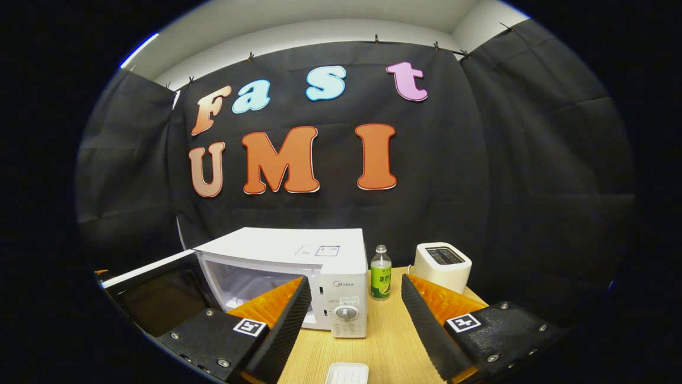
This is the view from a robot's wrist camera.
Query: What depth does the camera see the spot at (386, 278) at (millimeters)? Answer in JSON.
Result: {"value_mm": 464}
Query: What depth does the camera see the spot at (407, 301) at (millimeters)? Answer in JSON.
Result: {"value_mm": 117}
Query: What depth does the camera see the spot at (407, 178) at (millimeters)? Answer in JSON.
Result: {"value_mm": 732}
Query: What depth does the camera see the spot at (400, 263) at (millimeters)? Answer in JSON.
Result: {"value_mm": 738}
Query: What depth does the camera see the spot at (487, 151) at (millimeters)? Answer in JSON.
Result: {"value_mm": 708}
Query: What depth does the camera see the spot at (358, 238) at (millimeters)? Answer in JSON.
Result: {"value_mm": 456}
